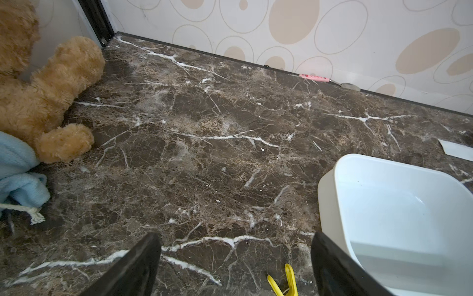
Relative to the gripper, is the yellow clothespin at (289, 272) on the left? No
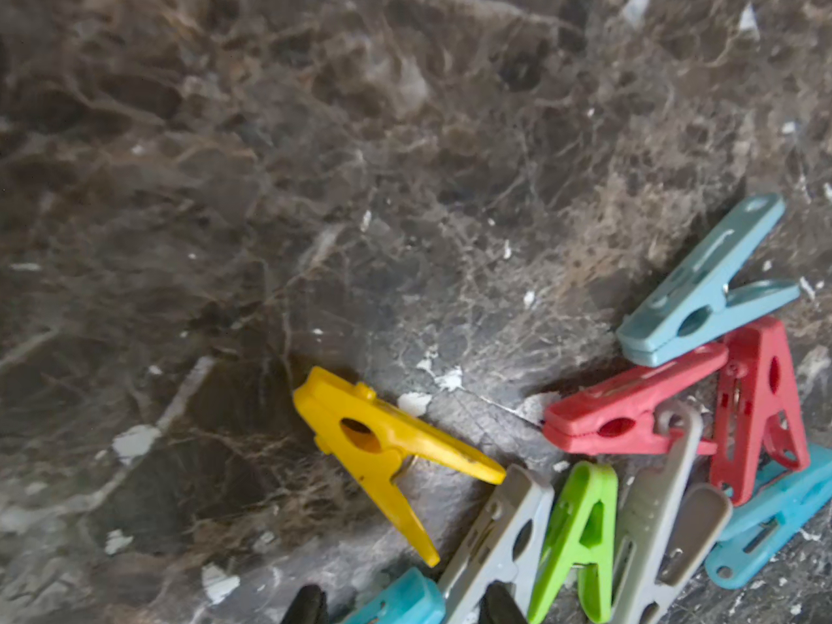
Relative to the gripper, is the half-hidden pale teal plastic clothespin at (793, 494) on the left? No
